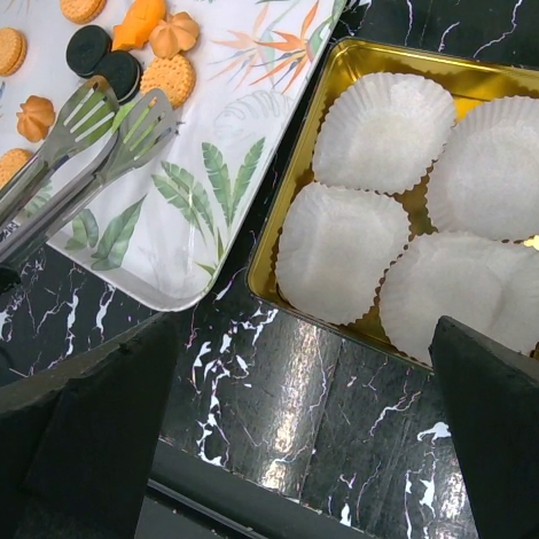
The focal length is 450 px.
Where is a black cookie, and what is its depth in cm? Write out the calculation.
Position in the image: (90, 43)
Edges: (72, 69), (101, 28)
Size in the image = √((101 − 72)² + (69 − 28)²) = 50 px
True size ≈ 4.5 cm
Depth = focal length × true size ÷ size in the image = 450 × 4.5 ÷ 50 = 40.5 cm
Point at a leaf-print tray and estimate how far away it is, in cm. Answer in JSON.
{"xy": [156, 235], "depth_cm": 36.4}
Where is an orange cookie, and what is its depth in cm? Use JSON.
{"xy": [6, 51], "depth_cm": 43.6}
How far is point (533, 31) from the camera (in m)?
0.285
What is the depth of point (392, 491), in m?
0.283
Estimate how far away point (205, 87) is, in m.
0.362
